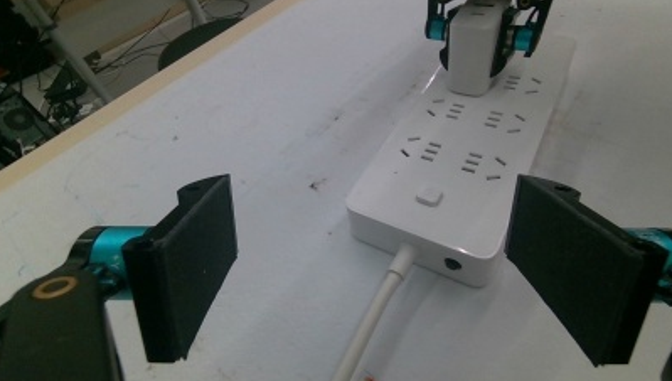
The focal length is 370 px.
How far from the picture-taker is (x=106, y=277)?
2.92 inches

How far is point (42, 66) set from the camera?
212.6 cm

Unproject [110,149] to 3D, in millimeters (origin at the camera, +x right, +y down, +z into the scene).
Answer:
(-212, -39, 343)

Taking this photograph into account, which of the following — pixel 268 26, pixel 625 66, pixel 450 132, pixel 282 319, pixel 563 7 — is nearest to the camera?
pixel 282 319

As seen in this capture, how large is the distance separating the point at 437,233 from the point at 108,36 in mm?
1866

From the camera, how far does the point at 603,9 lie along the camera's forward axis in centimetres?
35.1

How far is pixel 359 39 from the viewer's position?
394 mm

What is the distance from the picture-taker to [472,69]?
24.1 centimetres

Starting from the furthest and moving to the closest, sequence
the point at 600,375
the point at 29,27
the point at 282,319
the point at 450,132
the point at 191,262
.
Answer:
the point at 29,27
the point at 450,132
the point at 282,319
the point at 600,375
the point at 191,262

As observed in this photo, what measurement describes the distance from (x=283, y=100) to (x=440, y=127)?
0.163 metres

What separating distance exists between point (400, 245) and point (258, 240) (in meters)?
0.095

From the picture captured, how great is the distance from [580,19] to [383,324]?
35.0cm

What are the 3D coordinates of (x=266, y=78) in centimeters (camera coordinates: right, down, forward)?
(-7.1, -11.5, 37.7)

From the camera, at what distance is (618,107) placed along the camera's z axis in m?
0.263

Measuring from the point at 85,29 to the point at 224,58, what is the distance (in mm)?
1489

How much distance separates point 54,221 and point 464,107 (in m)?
0.324

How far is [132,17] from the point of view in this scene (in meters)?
1.627

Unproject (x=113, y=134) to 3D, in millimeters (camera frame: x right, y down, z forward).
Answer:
(-218, -55, 359)

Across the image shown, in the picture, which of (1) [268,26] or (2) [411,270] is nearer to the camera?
(2) [411,270]

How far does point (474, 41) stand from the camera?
0.227m

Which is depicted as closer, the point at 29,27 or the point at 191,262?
the point at 191,262

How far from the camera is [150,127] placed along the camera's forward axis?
0.356 m

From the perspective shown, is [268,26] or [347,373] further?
[268,26]
